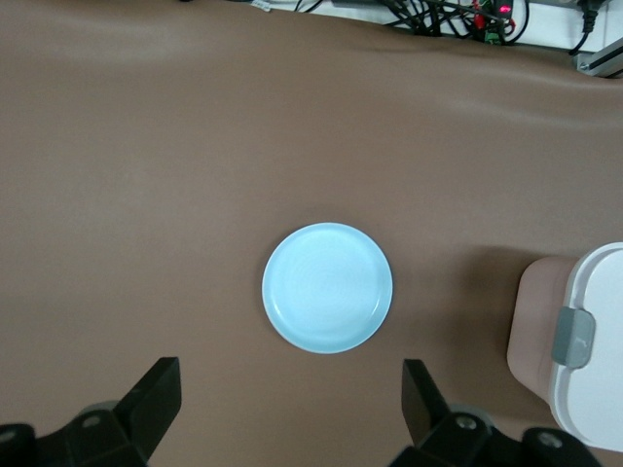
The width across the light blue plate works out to seven inches.
